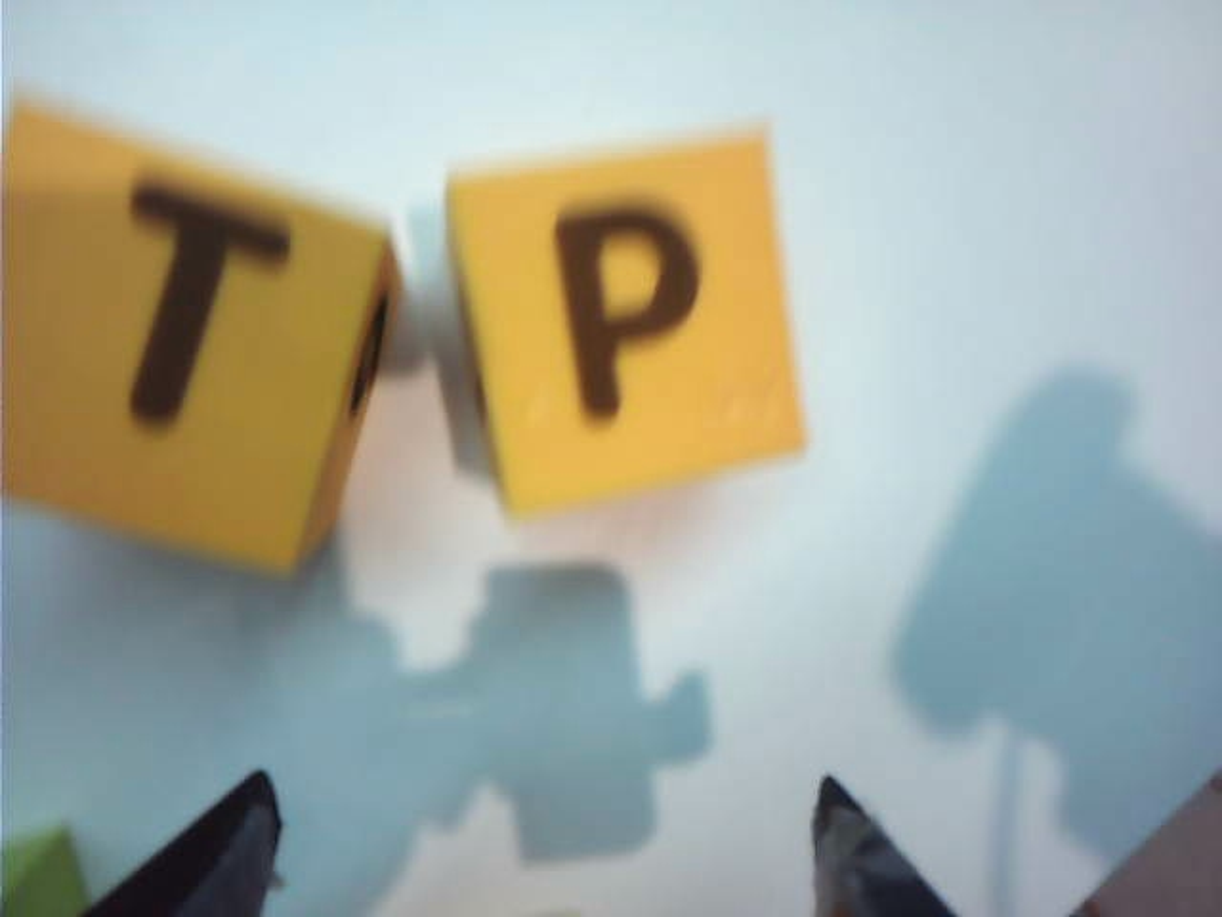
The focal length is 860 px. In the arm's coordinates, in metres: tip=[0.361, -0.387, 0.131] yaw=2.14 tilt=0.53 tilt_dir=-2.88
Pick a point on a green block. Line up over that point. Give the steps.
Green block: at (44, 887)
Going straight down, the gripper lands at: (508, 637)
Error right in the image ≈ -0.083 m
Error up in the image ≈ -0.043 m
Image right, in the arm's axes = (cos(yaw), sin(yaw)) = (cos(2.14), sin(2.14)) = (-0.539, 0.842)
Image up, in the arm's axes = (-sin(yaw), cos(yaw)) = (-0.842, -0.539)
Move = error right × image right + error up × image up = -0.083 × (-0.539, 0.842) + (-0.043) × (-0.842, -0.539) = (0.081, -0.047) m
New position = tip + move = (0.361, -0.387) + (0.081, -0.047) = (0.442, -0.434) m
Distance to move = √(0.081² + (-0.047)²) = 0.094 m
Lined up already (within 0.02 m)? 0.094 ≥ 0.02, so no
